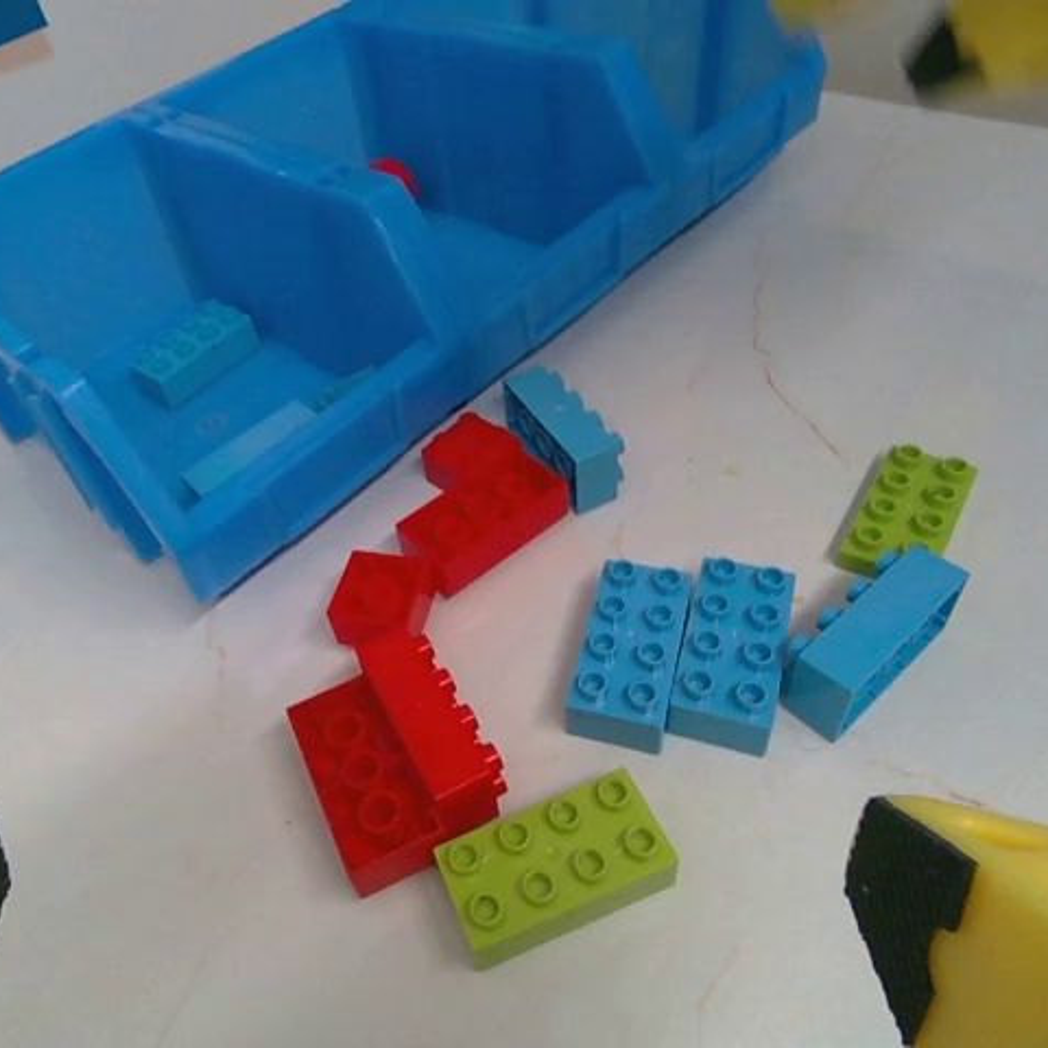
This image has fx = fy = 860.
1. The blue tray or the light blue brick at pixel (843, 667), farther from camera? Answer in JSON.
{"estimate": "blue tray"}
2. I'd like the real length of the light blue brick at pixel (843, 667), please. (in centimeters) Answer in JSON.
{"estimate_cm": 6.9}
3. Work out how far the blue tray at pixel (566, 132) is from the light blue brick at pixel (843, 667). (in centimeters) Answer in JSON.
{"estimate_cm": 30.7}
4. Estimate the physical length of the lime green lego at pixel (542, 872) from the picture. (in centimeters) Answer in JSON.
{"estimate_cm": 6.2}
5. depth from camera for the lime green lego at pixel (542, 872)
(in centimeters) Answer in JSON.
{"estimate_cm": 24.1}
